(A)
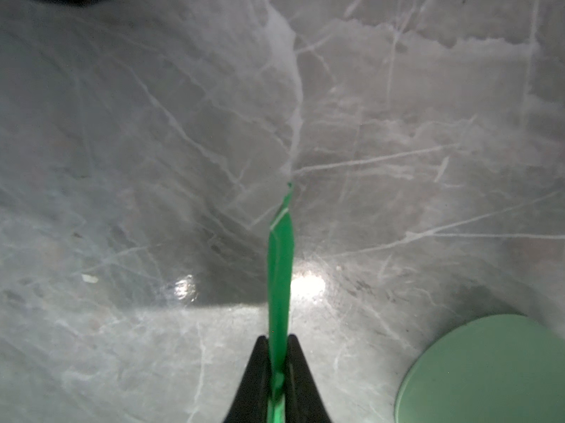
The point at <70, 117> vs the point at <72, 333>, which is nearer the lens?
The point at <70, 117>
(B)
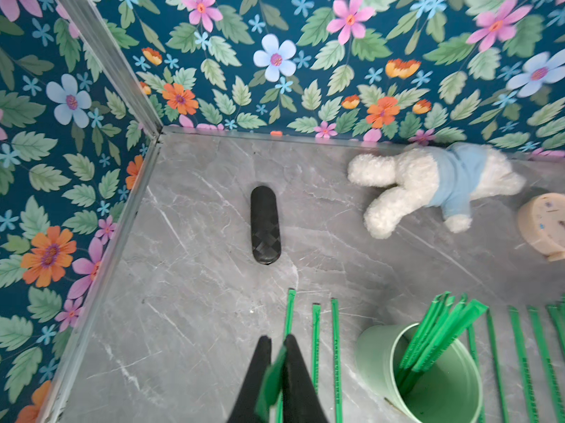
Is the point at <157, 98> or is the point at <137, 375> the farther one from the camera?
The point at <157, 98>
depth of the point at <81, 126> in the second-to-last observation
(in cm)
8.1 cm
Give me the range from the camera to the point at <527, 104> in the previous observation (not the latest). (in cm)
10.0 cm
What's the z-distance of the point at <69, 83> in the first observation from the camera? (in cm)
7.8 cm
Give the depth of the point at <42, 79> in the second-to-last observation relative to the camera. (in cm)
7.6 cm
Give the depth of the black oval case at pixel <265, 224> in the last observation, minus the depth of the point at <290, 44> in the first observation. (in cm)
40.4 cm
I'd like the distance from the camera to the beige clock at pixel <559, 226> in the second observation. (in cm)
47.9 cm
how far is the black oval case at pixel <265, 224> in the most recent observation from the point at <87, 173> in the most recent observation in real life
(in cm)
37.7 cm
